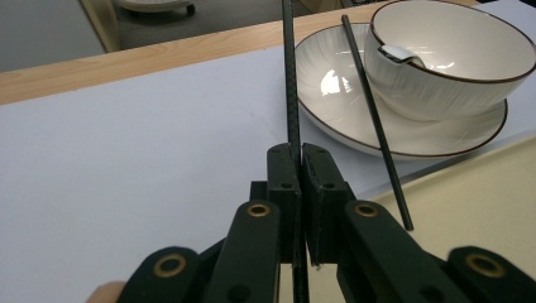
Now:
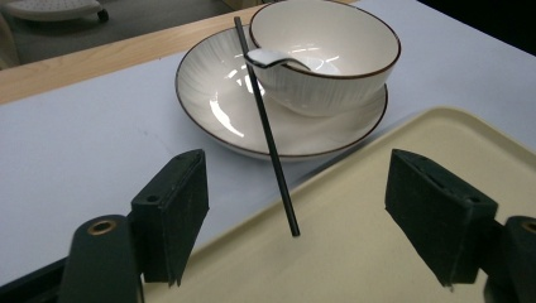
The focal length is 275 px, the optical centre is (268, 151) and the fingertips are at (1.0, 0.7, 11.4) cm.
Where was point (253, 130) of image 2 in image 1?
[355, 124]
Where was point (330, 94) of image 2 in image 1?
[453, 97]
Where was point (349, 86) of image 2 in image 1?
[477, 91]
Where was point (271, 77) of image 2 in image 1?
[389, 74]
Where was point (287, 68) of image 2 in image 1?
[413, 67]
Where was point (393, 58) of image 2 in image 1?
[531, 68]
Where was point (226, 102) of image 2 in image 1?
[329, 96]
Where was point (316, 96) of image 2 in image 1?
[436, 98]
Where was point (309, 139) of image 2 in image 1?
[411, 141]
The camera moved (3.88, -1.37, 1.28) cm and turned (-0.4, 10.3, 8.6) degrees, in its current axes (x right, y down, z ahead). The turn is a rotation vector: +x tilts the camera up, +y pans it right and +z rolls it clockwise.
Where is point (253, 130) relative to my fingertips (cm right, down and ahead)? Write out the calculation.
In image 1: (355, 124)
Lens distortion: small
Without the rotation = (355, 124) rotated by (0.4, -10.3, -8.6) degrees = (298, 114)
Parallax in x = 298 − 253 = 45 px
Pixels from centre = 298 − 268 = 30 px
Depth = (focal length × move right − pixels from centre × move ahead) ÷ parallax = (275 × 3.88 − 30 × 1.28) ÷ 45 = (1067 − 38.4) ÷ 45 = 1028.6 ÷ 45 = 22.9 cm
Right of the camera = (x − centre x) × depth ÷ focal length = (253 − 268) × 22.9 ÷ 275 = -1.2 cm
Down from the camera = (y − centre y) × depth ÷ focal length = (130 − 151) × 22.9 ÷ 275 = -1.7 cm
From the fingertips = (right, down, depth) − fingertips = (-1.2, -1.7, 22.9) − (1.0, 0.7, 11.4) = (-2.2, -2.4, 11.5) cm
Between the fingers? no
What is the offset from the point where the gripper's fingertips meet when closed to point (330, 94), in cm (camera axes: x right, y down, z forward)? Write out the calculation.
In image 1: (453, 97)
Lens distortion: small
Without the rotation = (453, 97) rotated by (0.4, -10.3, -8.6) degrees = (380, 79)
Parallax in x = 380 − 330 = 50 px
Pixels from centre = 380 − 268 = 112 px
Depth = (focal length × move right − pixels from centre × move ahead) ÷ parallax = (275 × 3.88 − 112 × 1.28) ÷ 50 = (1067 − 143.36) ÷ 50 = 923.64 ÷ 50 = 18.5 cm
Right of the camera = (x − centre x) × depth ÷ focal length = (330 − 268) × 18.5 ÷ 275 = 4.2 cm
Down from the camera = (y − centre y) × depth ÷ focal length = (94 − 151) × 18.5 ÷ 275 = -3.8 cm
From the fingertips = (right, down, depth) − fingertips = (4.2, -3.8, 18.5) − (1.0, 0.7, 11.4) = (3.2, -4.5, 7.1) cm
Between the fingers? no
